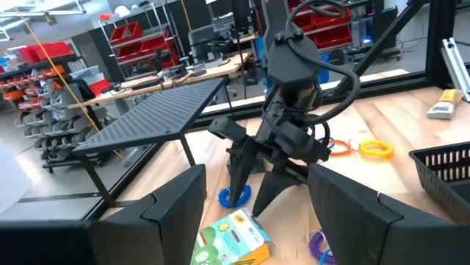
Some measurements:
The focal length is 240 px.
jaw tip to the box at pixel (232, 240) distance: 0.216 metres
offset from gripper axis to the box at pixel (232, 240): 0.016 metres to the left; 0.168 metres down
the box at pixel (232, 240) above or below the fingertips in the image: below
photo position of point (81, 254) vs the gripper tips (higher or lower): lower
